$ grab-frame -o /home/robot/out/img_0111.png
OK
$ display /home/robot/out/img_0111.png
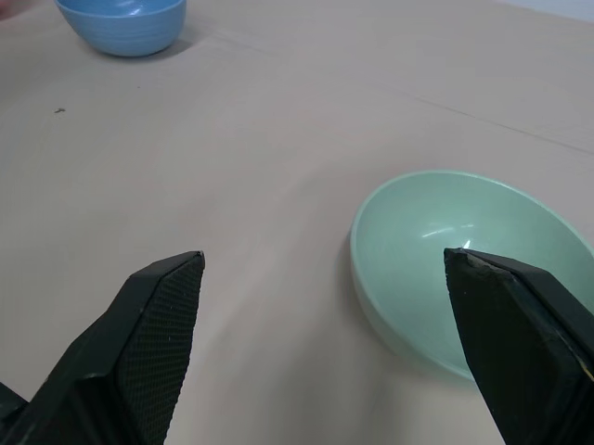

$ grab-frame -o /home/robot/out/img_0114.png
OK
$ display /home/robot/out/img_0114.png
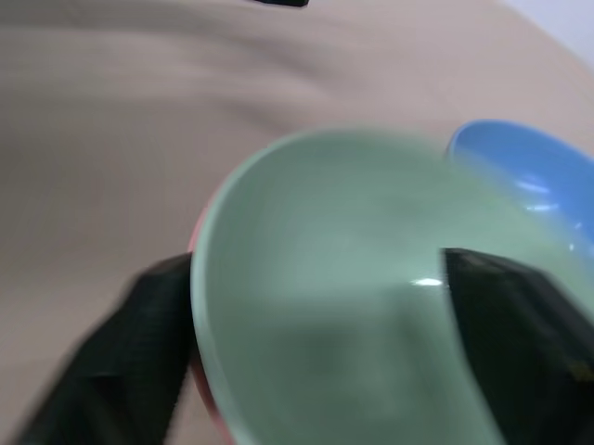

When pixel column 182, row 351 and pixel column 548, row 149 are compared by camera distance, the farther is pixel column 548, row 149.
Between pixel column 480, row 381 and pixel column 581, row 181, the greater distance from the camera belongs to pixel column 581, row 181.
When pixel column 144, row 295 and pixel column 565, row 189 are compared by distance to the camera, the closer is pixel column 144, row 295.
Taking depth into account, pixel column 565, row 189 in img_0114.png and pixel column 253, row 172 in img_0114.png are 240 millimetres apart.
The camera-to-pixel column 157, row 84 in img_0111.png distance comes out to 361 millimetres.
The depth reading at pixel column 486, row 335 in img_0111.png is 78 millimetres.
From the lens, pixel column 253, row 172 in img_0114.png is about 100 millimetres away.
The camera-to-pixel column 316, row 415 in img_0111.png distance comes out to 173 millimetres.
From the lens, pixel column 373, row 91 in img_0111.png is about 386 millimetres away.
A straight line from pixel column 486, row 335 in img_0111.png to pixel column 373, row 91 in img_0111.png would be 351 millimetres long.
